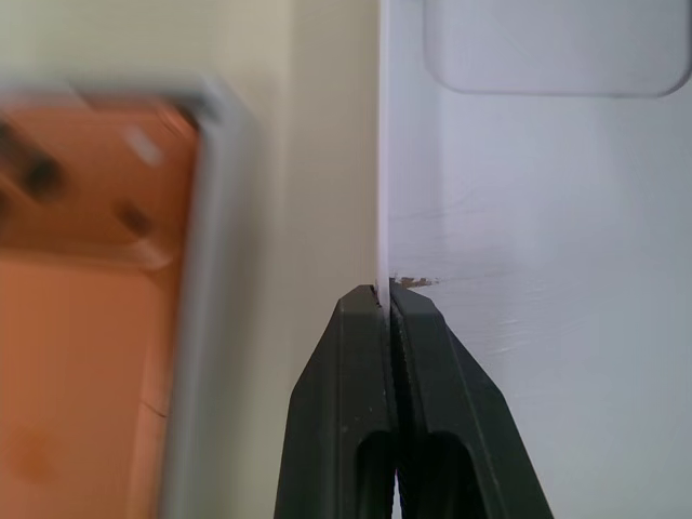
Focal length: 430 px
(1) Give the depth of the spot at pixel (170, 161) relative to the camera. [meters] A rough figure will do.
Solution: Around 0.12 meters
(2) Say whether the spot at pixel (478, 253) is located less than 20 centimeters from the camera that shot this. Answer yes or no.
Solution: Yes
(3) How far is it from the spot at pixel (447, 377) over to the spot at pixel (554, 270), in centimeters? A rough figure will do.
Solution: Around 7 centimeters
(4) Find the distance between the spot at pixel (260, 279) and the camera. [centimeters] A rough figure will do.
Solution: Around 13 centimeters
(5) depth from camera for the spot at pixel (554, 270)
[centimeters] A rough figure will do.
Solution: Around 12 centimeters
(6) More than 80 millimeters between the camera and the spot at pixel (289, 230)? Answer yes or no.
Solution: Yes
